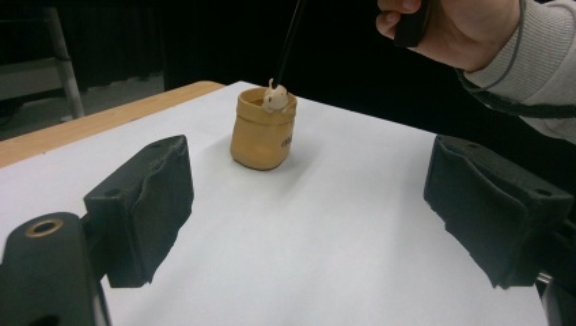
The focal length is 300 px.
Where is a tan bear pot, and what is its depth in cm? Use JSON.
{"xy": [262, 127], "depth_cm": 33.5}
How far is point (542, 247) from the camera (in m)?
0.068
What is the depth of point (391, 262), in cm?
26.3
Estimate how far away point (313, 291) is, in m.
0.228
